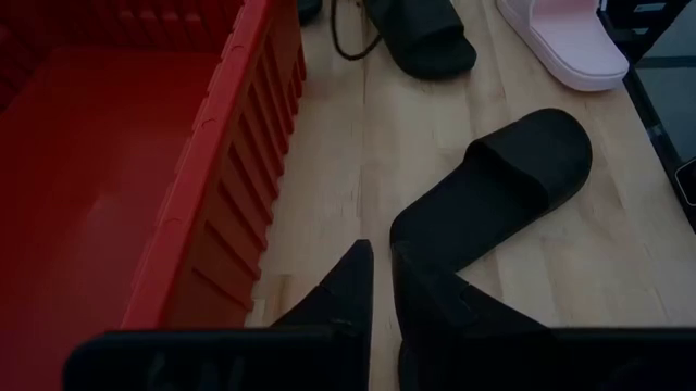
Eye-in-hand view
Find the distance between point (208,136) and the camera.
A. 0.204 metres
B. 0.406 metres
A.
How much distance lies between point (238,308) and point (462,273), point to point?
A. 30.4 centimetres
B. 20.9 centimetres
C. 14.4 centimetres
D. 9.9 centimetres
B.
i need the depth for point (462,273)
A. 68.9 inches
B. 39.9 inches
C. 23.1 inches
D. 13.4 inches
D.
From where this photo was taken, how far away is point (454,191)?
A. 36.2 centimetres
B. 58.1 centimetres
A.
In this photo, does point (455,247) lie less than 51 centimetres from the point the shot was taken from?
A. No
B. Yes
B.
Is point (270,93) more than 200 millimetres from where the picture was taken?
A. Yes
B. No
A.
